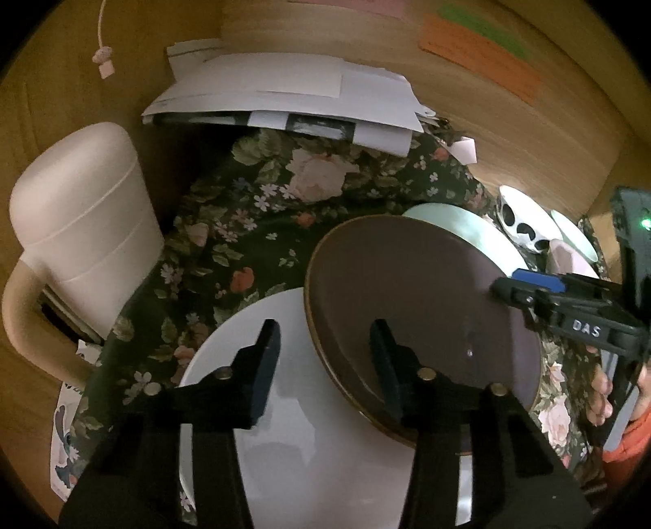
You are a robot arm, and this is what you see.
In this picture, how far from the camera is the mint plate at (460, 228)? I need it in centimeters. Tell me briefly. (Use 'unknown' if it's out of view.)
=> Close to 27.3 cm.
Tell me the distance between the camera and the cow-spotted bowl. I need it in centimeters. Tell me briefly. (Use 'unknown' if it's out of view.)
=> 26.5 cm.
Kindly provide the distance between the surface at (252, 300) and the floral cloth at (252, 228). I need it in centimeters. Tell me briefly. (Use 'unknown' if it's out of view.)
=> Close to 7.8 cm.
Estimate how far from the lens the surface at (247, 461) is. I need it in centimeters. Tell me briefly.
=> Maybe 10.1 cm.
